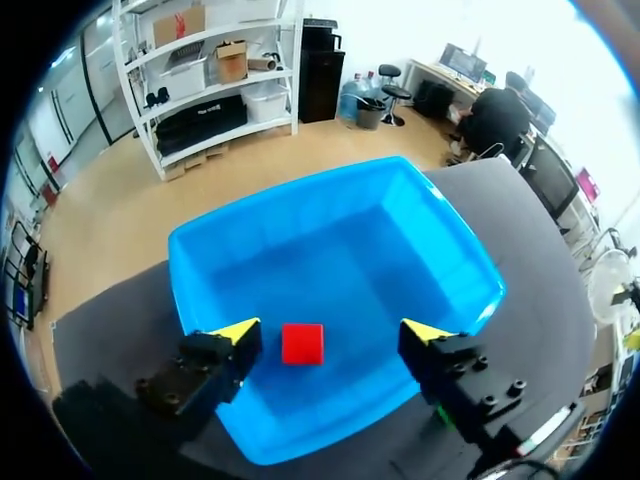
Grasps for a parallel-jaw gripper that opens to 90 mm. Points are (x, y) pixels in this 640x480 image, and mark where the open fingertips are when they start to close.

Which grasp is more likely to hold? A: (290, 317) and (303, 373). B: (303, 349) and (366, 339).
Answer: A

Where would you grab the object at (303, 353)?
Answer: [[272, 343], [333, 345]]

